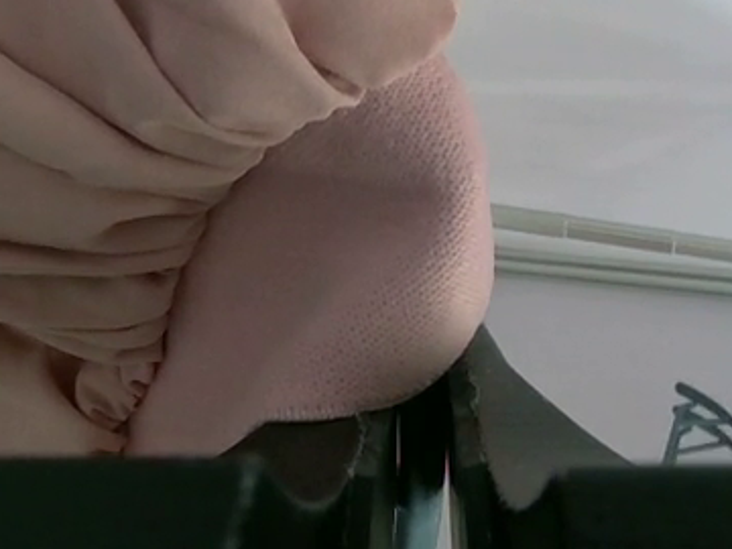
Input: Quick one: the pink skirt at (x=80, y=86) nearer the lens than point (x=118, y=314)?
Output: Yes
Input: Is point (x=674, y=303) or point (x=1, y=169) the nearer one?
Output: Closer: point (x=1, y=169)
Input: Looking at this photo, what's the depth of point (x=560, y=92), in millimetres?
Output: 829 mm, roughly.
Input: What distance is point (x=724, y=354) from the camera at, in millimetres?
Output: Depth: 992 mm.
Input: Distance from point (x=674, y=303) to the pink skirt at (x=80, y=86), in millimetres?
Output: Straight line: 1035 mm.
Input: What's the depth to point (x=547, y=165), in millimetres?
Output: Roughly 952 mm.
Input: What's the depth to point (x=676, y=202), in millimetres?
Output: About 926 mm.
